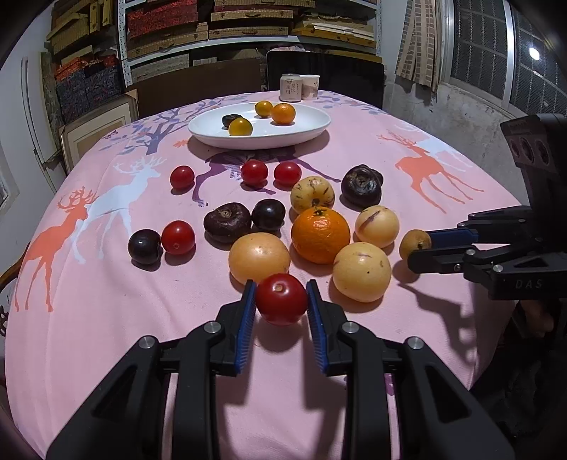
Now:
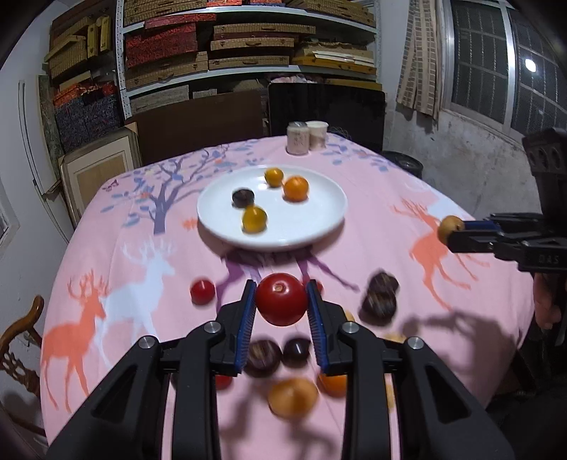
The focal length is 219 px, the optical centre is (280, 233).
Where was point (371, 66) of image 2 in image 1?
[371, 39]
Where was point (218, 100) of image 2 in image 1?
[218, 67]
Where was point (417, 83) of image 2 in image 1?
[416, 56]
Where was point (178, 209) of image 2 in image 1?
[171, 136]
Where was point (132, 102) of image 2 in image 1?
[132, 71]
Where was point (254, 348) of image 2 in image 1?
[222, 210]
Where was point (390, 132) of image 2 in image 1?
[389, 103]
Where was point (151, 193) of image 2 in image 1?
[148, 131]
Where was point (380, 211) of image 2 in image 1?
[366, 136]
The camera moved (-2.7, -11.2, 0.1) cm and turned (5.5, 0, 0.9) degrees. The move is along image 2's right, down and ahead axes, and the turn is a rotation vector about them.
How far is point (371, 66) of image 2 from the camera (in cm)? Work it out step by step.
Same point in image 1: (371, 39)
Lens distortion: too large to triangulate
Depth by eye ~ 124.4 cm
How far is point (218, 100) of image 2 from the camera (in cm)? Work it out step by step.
Same point in image 1: (218, 67)
Lens distortion: too large to triangulate
Depth by eye ~ 115.2 cm
